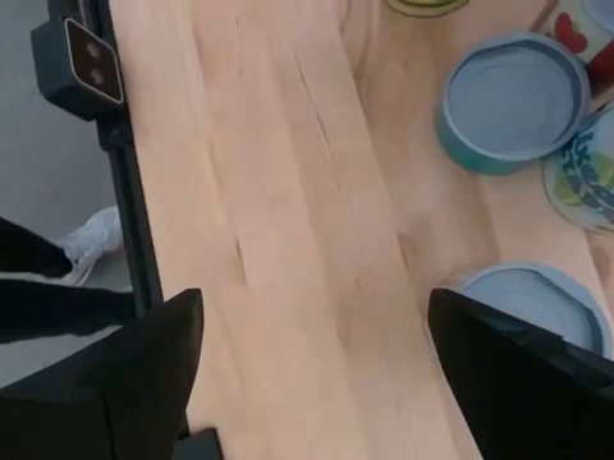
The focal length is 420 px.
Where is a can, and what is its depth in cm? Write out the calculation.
Position in the image: (512, 107)
Edge pixels: (464, 59), (555, 150)
Size in pixels = sqrt((555 - 464)**2 + (150 - 59)**2) = 129 px
Real size ~ 6.3 cm
Depth = focal length * real size / size in pixels = 420 * 6.3 / 129 = 20.5 cm
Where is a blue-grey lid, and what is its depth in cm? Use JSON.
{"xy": [526, 289], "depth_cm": 17.2}
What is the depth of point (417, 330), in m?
0.228
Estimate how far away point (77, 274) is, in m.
1.113
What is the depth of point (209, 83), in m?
0.269
